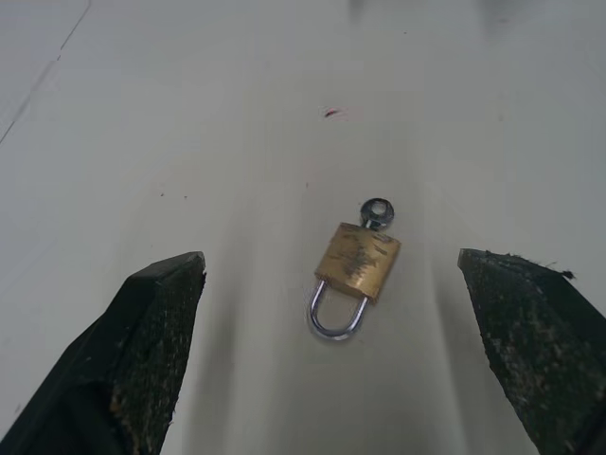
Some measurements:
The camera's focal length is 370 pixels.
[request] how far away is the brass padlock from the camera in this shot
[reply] 5.0 in
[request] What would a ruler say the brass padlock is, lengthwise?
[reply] 2.2 in
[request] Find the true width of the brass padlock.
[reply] 0.9 in
